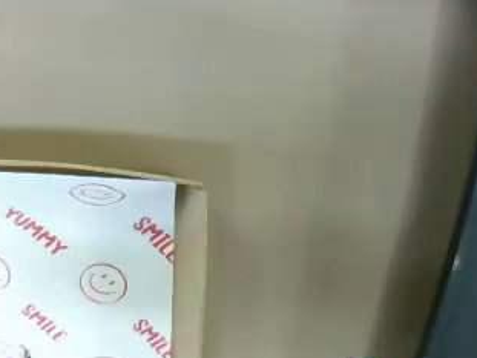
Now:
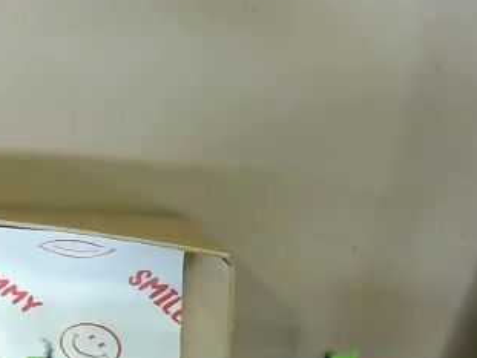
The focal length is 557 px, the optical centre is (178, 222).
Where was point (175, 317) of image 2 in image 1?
[169, 257]
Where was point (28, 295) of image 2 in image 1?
[57, 240]
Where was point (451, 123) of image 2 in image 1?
[368, 102]
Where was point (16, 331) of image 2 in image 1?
[45, 271]
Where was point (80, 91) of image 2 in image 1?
[101, 83]
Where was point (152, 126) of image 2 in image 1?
[152, 108]
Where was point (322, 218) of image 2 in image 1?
[277, 176]
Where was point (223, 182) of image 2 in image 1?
[203, 148]
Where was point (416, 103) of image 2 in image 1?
[340, 88]
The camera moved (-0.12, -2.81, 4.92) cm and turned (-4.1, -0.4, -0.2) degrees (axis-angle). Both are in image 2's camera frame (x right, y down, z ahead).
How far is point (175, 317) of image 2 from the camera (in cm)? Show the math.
Same point in image 1: (169, 257)
Lens distortion: small
With the camera's turn undone = (169, 257) rotated by (4.1, 0.4, 0.2) degrees = (173, 217)
Shift in y = 217 − 317 = -100 px
Pixels from centre = 217 − 222 = -5 px
Depth = (focal length × move down − pixels from centre × move ahead) ÷ shift = (557 × (-2.81) − (-5) × 4.92) ÷ (-100) = (-1565.17 − (-24.6)) ÷ (-100) = -1540.57 ÷ (-100) = 15.4 cm
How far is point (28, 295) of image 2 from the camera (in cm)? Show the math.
Same point in image 1: (57, 240)
Lens distortion: too large to triangulate
Depth ≈ 14.7 cm
